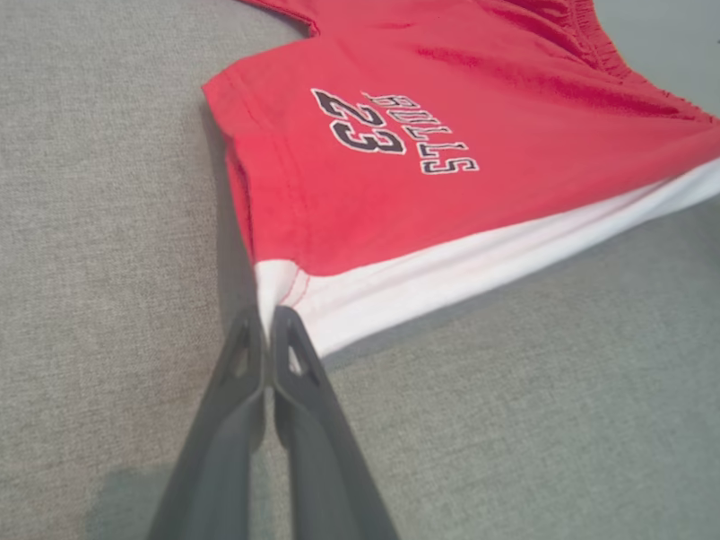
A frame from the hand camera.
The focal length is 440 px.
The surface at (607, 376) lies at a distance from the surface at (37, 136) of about twenty-six centimetres.
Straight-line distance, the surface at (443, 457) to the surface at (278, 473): six centimetres.
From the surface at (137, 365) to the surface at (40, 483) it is four centimetres.
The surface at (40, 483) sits eleven centimetres from the camera.
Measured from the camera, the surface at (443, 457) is sixteen centimetres away.
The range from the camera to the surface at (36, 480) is eleven centimetres.
